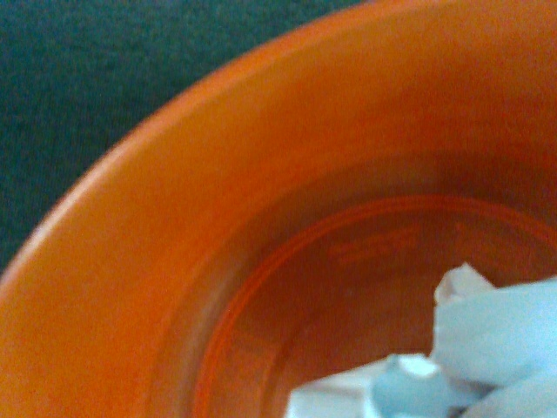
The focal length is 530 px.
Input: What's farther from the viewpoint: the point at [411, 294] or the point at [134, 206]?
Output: point at [411, 294]
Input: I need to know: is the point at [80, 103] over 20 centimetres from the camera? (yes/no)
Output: no
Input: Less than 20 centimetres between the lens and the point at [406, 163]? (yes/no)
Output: yes
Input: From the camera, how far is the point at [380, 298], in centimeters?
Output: 9.2
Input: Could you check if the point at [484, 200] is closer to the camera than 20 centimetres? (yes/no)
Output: yes
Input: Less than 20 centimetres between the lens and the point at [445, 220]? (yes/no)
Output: yes
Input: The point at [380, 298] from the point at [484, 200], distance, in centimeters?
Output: 2.4
